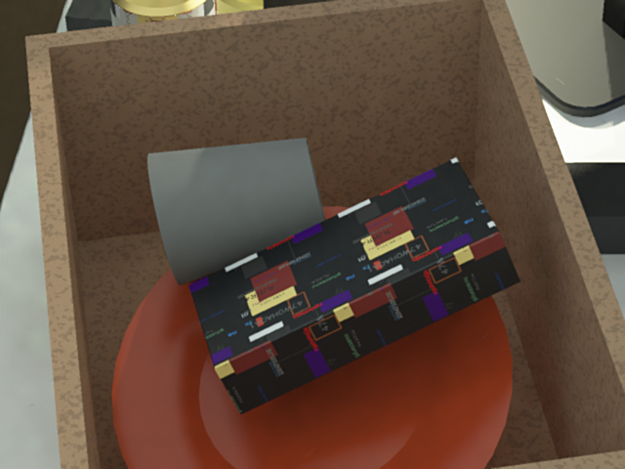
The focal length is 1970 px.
Prompt: Need depth of the spot at 189,245 from the camera.
Response: about 113.0 cm

Prompt: What's the depth of the cup near 231,202 in this frame?
Response: about 112.8 cm

Prompt: What depth would a depth sensor at the camera report for the box near 351,285?
Response: about 108.6 cm

Prompt: i need the depth for the spot at 111,217
Response: about 132.1 cm

